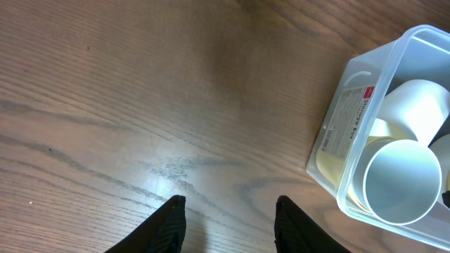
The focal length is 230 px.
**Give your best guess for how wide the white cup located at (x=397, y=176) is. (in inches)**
It's about 2.9 in across.

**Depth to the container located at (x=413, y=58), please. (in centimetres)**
23.0 cm from the camera.

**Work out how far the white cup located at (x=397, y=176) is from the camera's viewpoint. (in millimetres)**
Roughly 218 mm.

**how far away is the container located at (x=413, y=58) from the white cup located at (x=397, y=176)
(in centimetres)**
Just about 12.1 cm.

